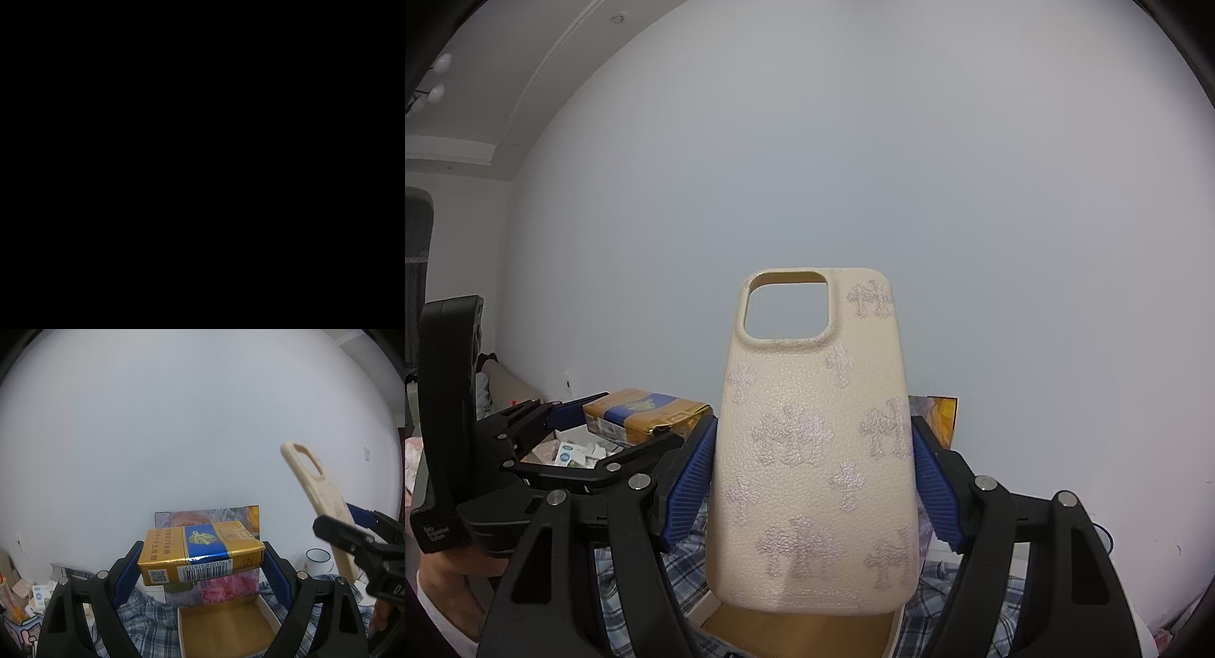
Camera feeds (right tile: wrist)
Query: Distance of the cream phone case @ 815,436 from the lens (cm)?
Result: 10 cm
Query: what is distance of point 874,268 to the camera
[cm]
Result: 45 cm
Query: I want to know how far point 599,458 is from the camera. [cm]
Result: 52 cm
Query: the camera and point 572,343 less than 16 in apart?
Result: nope
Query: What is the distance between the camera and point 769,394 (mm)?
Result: 112 mm
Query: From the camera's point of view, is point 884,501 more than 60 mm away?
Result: yep
